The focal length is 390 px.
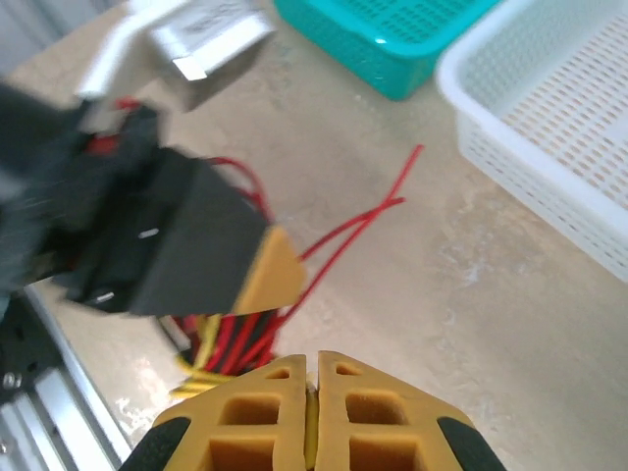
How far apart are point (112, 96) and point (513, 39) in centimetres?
32.7

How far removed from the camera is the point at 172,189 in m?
0.134

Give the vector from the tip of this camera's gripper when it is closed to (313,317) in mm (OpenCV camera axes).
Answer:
(1, 39, 239)

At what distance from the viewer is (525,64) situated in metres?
0.359

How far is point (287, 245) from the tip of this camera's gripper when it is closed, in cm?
6.5

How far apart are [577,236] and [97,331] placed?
0.421 metres

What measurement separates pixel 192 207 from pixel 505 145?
0.219 metres

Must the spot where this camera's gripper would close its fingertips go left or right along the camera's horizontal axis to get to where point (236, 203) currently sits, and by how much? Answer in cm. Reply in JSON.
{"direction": "left", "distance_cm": 2.7}

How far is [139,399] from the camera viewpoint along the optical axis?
12.59 inches

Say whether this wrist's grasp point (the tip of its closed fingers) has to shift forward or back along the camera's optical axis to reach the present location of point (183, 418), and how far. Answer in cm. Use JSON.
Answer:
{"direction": "back", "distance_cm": 3.0}

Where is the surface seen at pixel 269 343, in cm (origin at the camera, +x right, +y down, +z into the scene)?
(-1.8, 4.7, 16.6)

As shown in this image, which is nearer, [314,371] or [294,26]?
[314,371]

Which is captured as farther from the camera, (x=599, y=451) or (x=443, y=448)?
(x=599, y=451)

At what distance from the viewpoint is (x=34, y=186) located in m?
0.101

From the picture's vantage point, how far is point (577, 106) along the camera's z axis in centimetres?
37.9

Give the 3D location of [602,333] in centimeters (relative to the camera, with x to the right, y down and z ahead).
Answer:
(23.6, 8.1, 31.0)

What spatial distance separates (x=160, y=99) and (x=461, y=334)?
0.393 meters

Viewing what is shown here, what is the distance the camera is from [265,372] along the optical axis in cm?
8.1

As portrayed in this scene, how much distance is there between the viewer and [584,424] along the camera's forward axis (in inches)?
11.34

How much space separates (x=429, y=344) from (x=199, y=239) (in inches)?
9.66

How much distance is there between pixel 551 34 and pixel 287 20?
0.888 feet

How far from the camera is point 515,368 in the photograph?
30.6 centimetres

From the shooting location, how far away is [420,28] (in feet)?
1.419

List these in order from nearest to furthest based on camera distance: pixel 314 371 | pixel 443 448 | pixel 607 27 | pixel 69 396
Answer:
1. pixel 443 448
2. pixel 314 371
3. pixel 69 396
4. pixel 607 27

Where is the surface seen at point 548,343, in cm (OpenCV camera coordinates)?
(19.1, 9.0, 31.0)

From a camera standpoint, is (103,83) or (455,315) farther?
(455,315)

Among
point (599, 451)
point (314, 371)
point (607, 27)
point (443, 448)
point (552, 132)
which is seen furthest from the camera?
point (607, 27)
